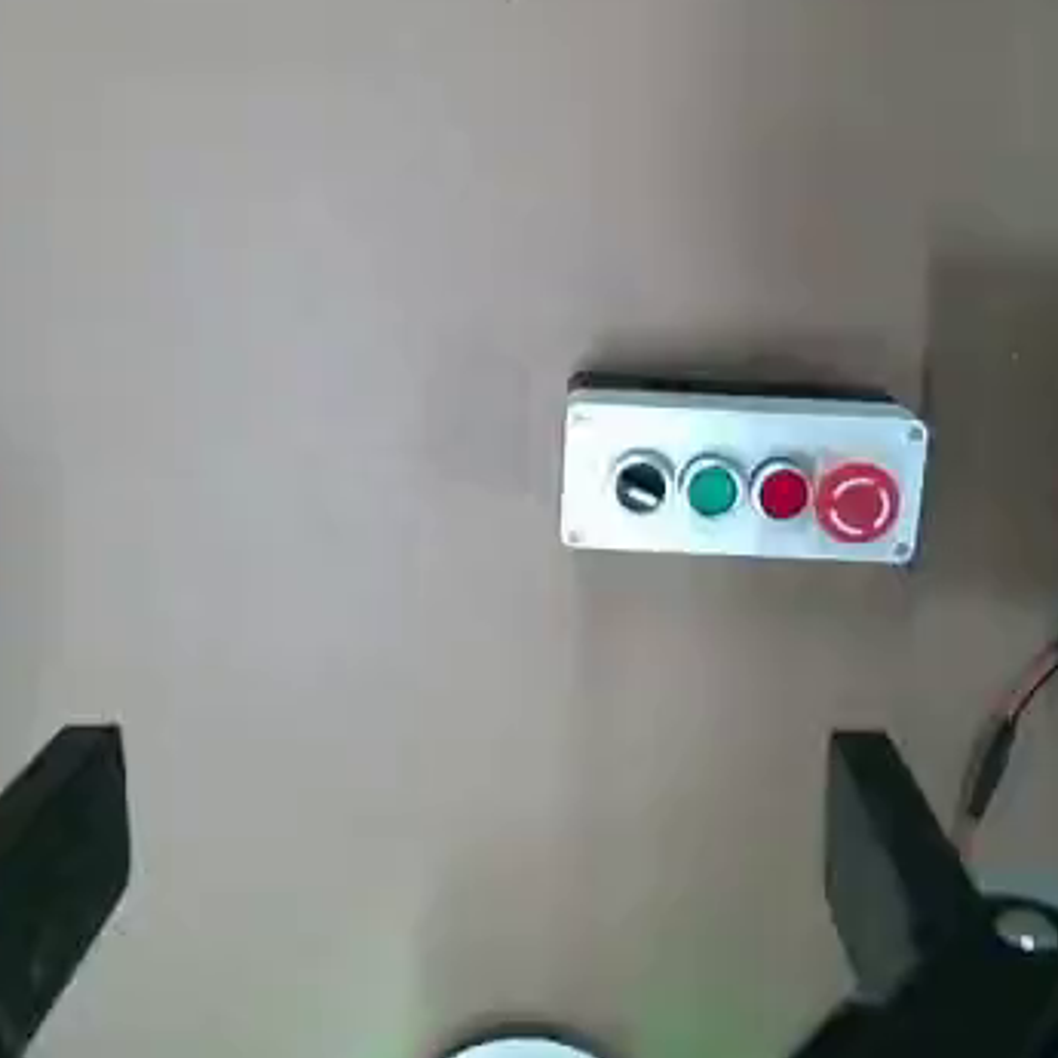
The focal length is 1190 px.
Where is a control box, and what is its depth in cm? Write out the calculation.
Position in the image: (682, 470)
Edges: (566, 464), (921, 483)
Apparent size = √((921 − 566)² + (483 − 464)²) = 356 px
Actual size ≈ 16.8 cm
Distance = focal length × actual size ÷ apparent size = 1190 × 16.8 ÷ 356 = 56.2 cm
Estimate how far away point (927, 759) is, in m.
0.66
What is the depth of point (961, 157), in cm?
59.5
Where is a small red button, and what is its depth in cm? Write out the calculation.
Position in the image: (860, 498)
Edges: (817, 502), (900, 502)
Apparent size = 900 − 817 = 83 px
Actual size ≈ 3.8 cm
Distance = focal length × actual size ÷ apparent size = 1190 × 3.8 ÷ 83 = 54.5 cm
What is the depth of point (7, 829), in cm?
11.3
